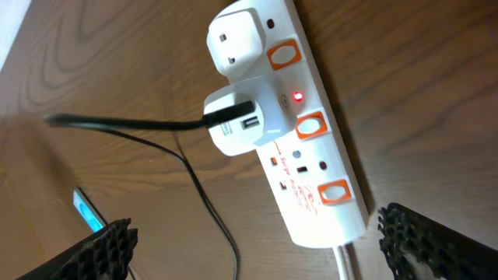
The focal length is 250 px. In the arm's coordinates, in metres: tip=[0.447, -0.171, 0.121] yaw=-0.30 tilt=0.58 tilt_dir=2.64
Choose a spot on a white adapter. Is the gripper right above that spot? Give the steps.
White adapter: pixel (244, 133)
Spot straight below the gripper: (331, 144)
Offset right in the image ≈ -0.050 m
Offset up in the image ≈ 0.011 m
Image right, in the arm's axes = (cos(yaw), sin(yaw)) = (cos(-0.30), sin(-0.30)) = (0.955, -0.296)
Image up, in the arm's axes = (-sin(yaw), cos(yaw)) = (0.296, 0.955)
Move = offset right × image right + offset up × image up = -0.050 × (0.955, -0.296) + 0.011 × (0.296, 0.955) = (-0.044, 0.025) m
Target = tip + move = (0.447, -0.171) + (-0.044, 0.025) = (0.403, -0.146) m
Length of the move = √((-0.044)² + 0.025²) = 0.051 m
Lined up (within 0.02 m)? 0.051 ≥ 0.02, so no
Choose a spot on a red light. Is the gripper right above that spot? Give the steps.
Red light: pixel (298, 96)
Spot straight below the gripper: (331, 144)
Offset right in the image ≈ -0.026 m
Offset up in the image ≈ 0.034 m
Image right, in the arm's axes = (cos(yaw), sin(yaw)) = (cos(-0.30), sin(-0.30)) = (0.955, -0.296)
Image up, in the arm's axes = (-sin(yaw), cos(yaw)) = (0.296, 0.955)
Move = offset right × image right + offset up × image up = -0.026 × (0.955, -0.296) + 0.034 × (0.296, 0.955) = (-0.015, 0.040) m
Target = tip + move = (0.447, -0.171) + (-0.015, 0.040) = (0.432, -0.131) m
Length of the move = √((-0.015)² + 0.040²) = 0.043 m
Lined up (within 0.02 m)? 0.043 ≥ 0.02, so no
